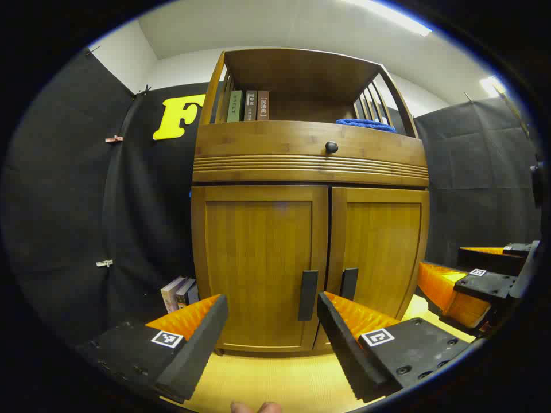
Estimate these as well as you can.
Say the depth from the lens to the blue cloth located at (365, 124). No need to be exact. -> 44 centimetres
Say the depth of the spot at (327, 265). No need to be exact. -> 37 centimetres
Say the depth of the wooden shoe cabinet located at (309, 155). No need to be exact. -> 36 centimetres
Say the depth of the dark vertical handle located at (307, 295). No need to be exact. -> 33 centimetres
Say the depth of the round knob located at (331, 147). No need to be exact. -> 34 centimetres
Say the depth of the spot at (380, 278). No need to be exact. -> 36 centimetres
